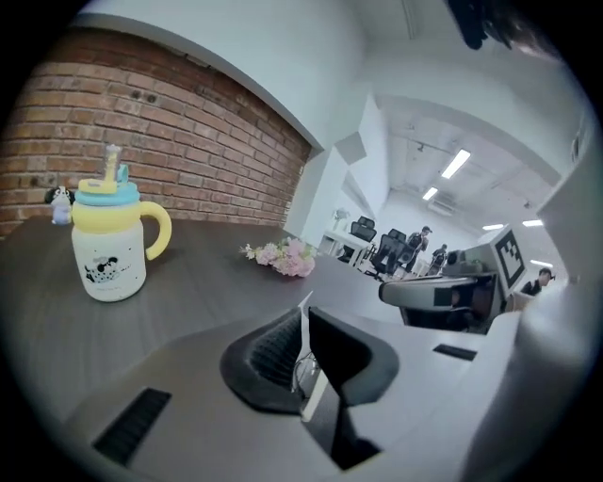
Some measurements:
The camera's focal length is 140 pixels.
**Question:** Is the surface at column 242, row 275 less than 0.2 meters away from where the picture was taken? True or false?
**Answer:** False

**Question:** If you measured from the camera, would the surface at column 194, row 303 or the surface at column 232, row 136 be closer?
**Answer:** The surface at column 194, row 303

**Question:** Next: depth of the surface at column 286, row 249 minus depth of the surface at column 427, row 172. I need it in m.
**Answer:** About -2.515 meters

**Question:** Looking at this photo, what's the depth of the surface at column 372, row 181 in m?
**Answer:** About 2.477 meters

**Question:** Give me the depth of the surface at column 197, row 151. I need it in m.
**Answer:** About 0.496 meters

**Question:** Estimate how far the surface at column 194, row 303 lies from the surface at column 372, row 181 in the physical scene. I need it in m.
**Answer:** About 3.022 meters

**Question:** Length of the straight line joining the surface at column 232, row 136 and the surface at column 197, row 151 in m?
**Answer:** About 0.195 meters

